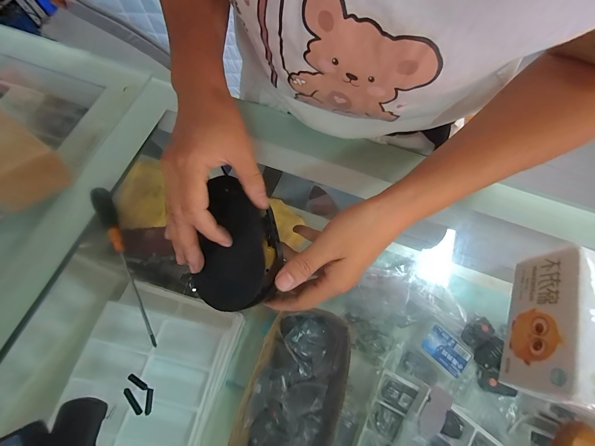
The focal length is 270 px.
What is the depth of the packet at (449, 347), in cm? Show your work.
Endpoints: (426, 333), (465, 367)
True size: about 9.7 cm
Apparent size = sqrt((465 - 426)^2 + (367 - 333)^2) = 52 px
Distance from the camera = focal length * true size / apparent size = 270 * 9.7 / 52 = 50.4 cm
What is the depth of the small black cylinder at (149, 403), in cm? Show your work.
Endpoints: (150, 388), (147, 415)
True size: about 2.4 cm
Apparent size = sqrt((150 - 147)^2 + (415 - 388)^2) = 27 px
Distance from the camera = focal length * true size / apparent size = 270 * 2.4 / 27 = 24.0 cm
